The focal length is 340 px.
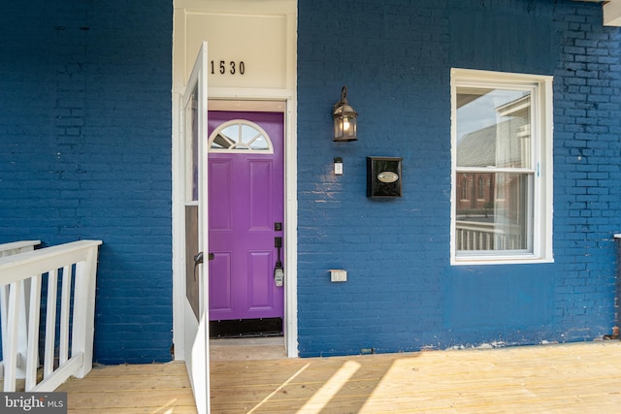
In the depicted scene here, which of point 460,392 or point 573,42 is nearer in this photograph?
point 460,392

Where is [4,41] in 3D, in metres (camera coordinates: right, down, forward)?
(-2.19, -1.19, 2.45)

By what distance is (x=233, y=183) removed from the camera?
9.73ft

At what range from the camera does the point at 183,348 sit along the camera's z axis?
103 inches

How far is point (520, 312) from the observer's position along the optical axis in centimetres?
285

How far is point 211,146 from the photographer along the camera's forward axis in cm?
293

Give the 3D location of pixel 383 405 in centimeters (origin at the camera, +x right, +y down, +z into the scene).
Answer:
(44, 119, 205)

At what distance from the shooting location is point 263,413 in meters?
1.98

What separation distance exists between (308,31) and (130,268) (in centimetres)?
224

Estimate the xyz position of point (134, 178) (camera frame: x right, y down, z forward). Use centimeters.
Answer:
(-130, -21, 253)

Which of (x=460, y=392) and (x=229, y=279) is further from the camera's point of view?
(x=229, y=279)

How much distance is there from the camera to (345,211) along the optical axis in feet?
8.80

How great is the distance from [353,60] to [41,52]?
229 centimetres

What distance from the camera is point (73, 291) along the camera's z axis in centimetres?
250

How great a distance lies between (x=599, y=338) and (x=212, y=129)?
3.78 meters

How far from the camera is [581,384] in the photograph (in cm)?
227

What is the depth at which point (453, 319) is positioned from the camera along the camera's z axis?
2781mm

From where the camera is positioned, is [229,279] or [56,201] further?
[229,279]

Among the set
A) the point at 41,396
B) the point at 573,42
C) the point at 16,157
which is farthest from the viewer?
the point at 573,42

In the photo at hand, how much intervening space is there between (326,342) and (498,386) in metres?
1.20

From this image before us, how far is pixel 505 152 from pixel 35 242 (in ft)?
12.2

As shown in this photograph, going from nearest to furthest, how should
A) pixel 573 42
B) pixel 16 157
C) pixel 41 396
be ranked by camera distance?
pixel 41 396 → pixel 16 157 → pixel 573 42

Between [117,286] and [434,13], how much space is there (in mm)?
3237
